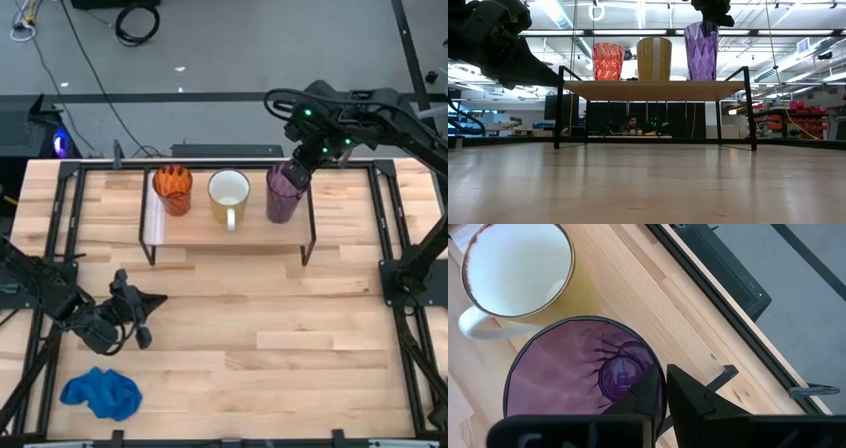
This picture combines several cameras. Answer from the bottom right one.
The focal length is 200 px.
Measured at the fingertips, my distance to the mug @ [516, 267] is 15 cm.
